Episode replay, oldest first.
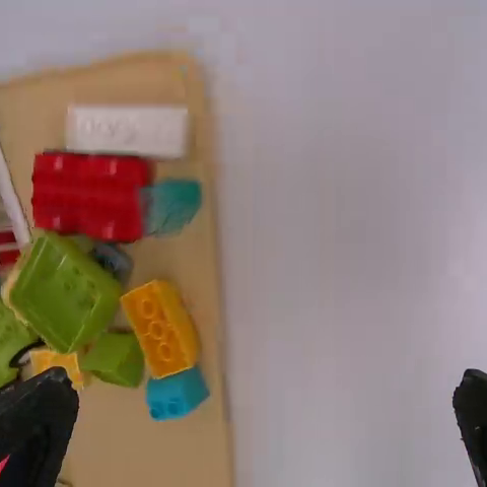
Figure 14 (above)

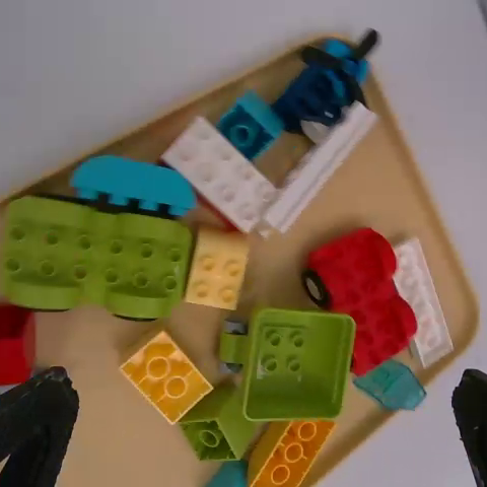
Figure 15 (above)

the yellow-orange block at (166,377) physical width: 3cm
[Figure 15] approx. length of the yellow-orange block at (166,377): 5cm
